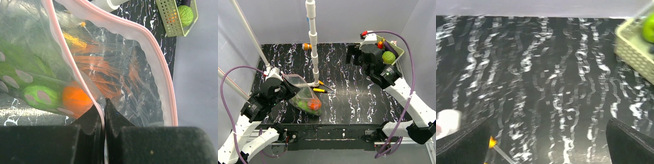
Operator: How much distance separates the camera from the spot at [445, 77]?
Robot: about 608 millimetres
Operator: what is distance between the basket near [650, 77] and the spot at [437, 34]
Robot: about 664 millimetres
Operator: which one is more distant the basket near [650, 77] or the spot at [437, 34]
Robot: the spot at [437, 34]
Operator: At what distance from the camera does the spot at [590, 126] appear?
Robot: about 489 millimetres
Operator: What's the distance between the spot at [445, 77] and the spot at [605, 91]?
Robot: about 461 millimetres
